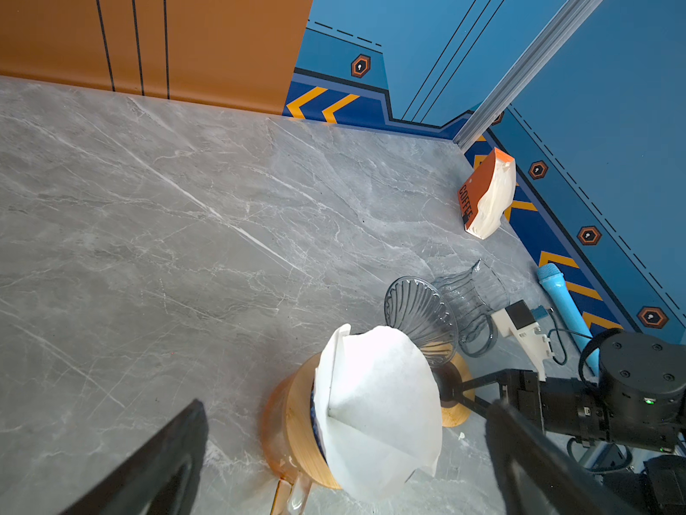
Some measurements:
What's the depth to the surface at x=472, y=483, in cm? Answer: 37.5 cm
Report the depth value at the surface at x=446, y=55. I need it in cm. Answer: 63.3 cm
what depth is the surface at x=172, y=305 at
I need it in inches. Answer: 12.9 in
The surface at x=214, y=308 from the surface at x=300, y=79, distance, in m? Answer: 0.437 m
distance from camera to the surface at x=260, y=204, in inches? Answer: 17.5 in
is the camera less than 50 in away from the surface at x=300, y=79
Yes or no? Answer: Yes
